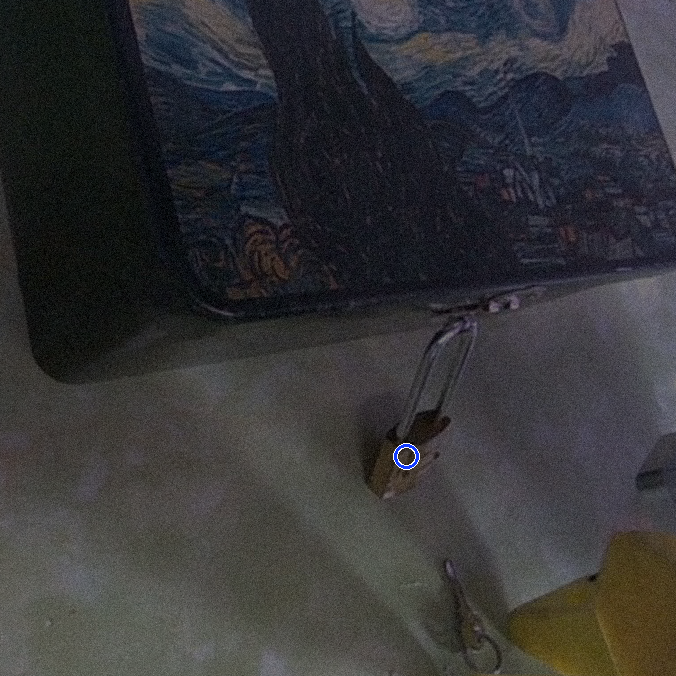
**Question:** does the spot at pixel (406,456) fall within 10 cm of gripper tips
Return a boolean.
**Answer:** false

